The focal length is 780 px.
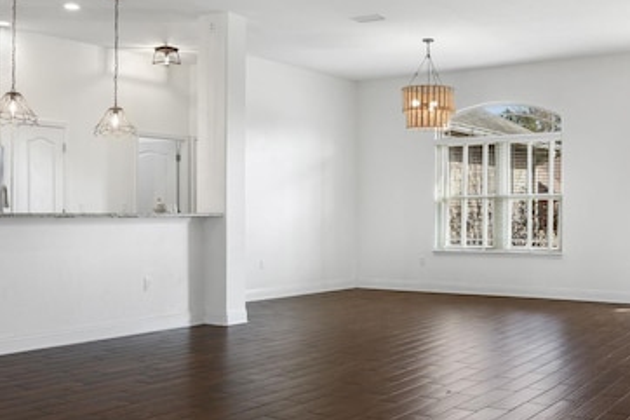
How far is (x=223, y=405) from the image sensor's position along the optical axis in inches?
178

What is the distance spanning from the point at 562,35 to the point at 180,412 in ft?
21.2

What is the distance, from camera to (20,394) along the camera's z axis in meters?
4.82

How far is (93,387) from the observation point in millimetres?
5002

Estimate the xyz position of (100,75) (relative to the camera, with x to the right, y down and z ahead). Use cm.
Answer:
(-259, -162, 938)

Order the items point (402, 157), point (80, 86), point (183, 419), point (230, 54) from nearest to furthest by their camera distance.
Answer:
point (183, 419) < point (230, 54) < point (80, 86) < point (402, 157)

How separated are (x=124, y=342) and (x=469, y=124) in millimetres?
6260

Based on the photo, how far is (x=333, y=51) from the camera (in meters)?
9.67

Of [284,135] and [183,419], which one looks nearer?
[183,419]

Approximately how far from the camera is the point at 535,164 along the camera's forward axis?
10.6 metres

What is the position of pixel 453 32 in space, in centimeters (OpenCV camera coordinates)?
(154, -197, 860)

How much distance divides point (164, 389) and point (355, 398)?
1.21 m

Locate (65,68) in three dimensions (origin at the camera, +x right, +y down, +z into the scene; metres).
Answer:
(-2.89, -1.63, 8.99)

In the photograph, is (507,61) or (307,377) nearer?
(307,377)

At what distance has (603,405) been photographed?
4493mm

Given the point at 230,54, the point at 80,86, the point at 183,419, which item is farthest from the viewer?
the point at 80,86

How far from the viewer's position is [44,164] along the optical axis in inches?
347

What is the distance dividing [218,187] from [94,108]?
8.08 feet

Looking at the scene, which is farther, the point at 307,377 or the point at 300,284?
the point at 300,284

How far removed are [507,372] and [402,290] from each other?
600cm

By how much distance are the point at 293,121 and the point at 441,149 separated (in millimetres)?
2263

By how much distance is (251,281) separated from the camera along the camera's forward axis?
9962 millimetres

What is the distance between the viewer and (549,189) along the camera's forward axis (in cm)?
1051
